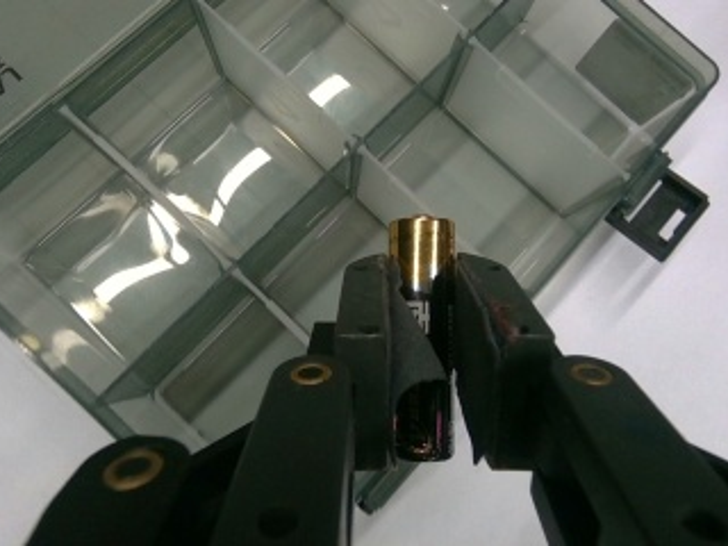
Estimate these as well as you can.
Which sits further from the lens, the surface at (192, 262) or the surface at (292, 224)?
The surface at (192, 262)

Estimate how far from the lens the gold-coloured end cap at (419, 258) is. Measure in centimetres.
8.8 centimeters

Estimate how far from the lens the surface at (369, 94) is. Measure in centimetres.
18.3 centimeters

